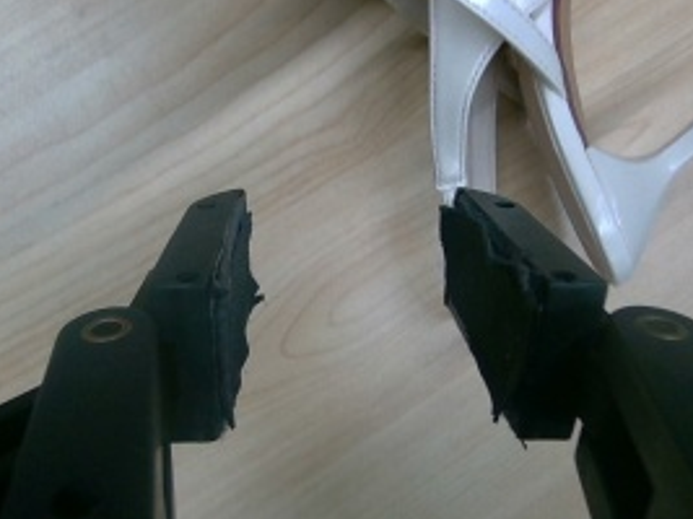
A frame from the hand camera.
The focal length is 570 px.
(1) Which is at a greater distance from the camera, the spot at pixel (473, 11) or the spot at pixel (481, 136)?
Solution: the spot at pixel (481, 136)
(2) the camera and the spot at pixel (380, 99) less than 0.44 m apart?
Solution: yes
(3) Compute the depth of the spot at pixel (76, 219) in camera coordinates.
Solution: 0.203 m
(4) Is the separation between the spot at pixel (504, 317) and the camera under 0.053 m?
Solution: no
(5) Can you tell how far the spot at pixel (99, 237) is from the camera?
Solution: 0.205 m
